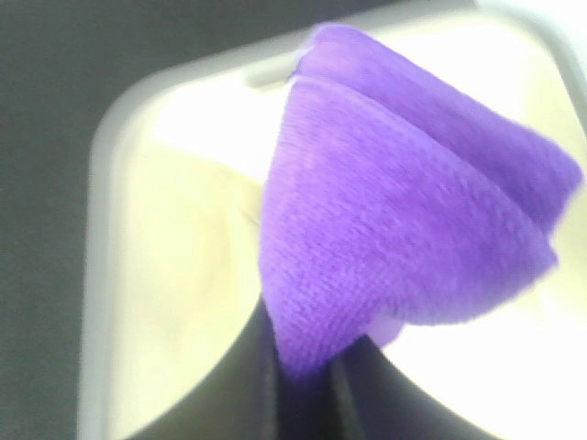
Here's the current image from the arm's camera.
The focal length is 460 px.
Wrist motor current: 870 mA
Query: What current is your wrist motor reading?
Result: The wrist motor current reads 870 mA.
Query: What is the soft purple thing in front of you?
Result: A piece of cloth
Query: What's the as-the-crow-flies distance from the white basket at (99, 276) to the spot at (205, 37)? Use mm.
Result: Looks like 300 millimeters.
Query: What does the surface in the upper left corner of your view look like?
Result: It is a plain, dark grey or black surface.
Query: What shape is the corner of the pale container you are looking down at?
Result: Rounded
